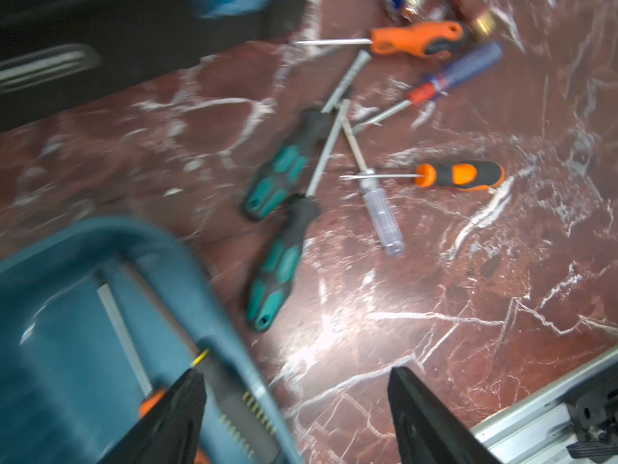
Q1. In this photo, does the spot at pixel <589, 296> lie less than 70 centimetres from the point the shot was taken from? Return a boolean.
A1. true

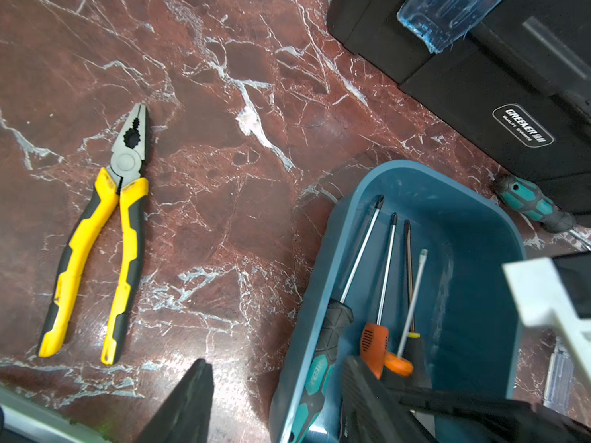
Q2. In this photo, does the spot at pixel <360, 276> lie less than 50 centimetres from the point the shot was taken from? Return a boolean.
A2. true

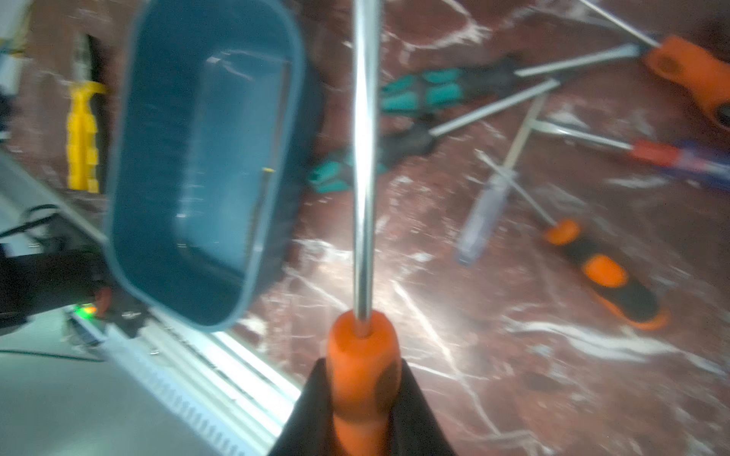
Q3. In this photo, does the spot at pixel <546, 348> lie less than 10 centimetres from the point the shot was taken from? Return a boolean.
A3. false

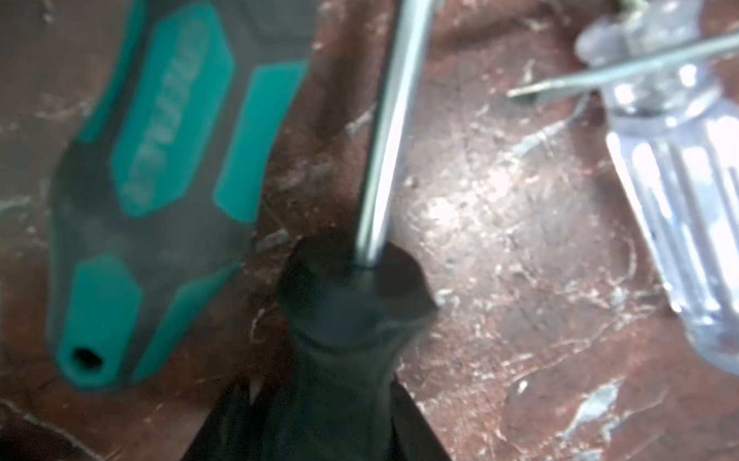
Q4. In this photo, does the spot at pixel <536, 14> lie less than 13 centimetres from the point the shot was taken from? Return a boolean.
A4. true

